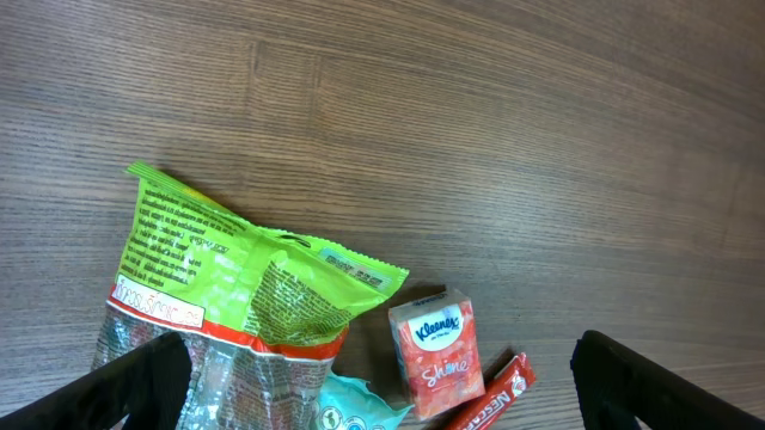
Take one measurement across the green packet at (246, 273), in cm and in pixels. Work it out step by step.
Real size ≈ 5.8 cm
Edge pixels: (219, 340), (265, 227)
Size in pixels = √((265 - 219)² + (340 - 227)²) = 122 px
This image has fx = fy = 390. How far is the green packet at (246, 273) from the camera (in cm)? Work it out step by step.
Depth = focal length × real size / size in pixels = 390 × 5.8 / 122 = 18.5 cm
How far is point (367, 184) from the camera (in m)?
0.25
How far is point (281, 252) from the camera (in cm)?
19.3
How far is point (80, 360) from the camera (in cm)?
19.9
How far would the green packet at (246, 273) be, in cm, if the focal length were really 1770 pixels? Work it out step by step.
Depth = focal length × real size / size in pixels = 1770 × 5.8 / 122 = 84.1 cm
